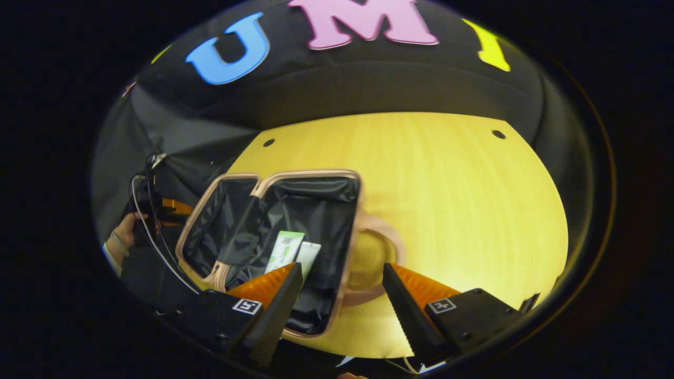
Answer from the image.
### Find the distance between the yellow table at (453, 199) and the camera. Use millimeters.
282 millimeters

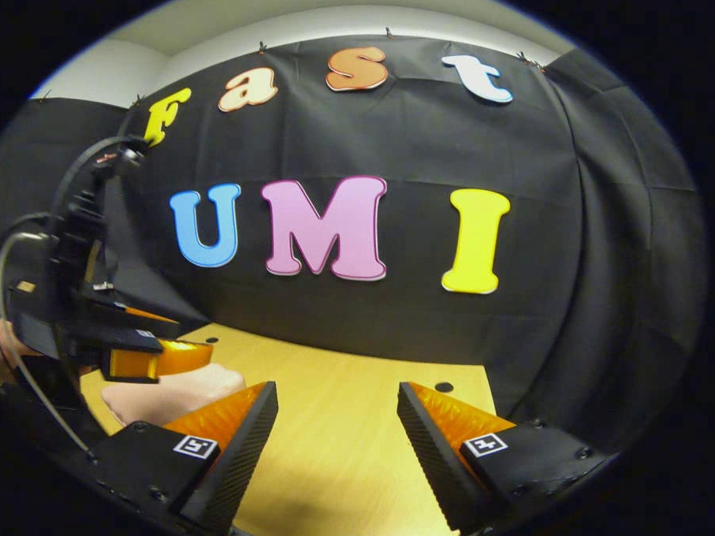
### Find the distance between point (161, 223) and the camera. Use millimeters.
744 millimeters

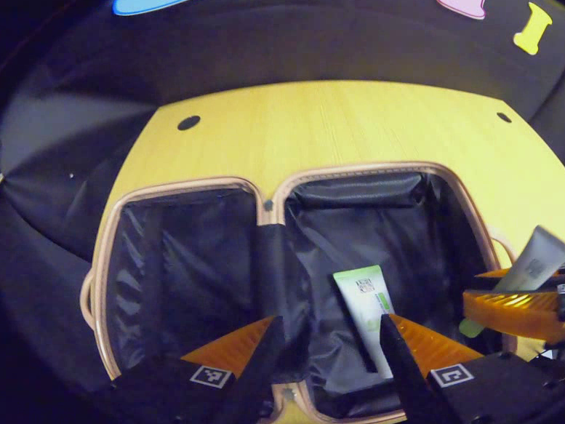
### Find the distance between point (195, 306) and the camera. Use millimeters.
247 millimeters

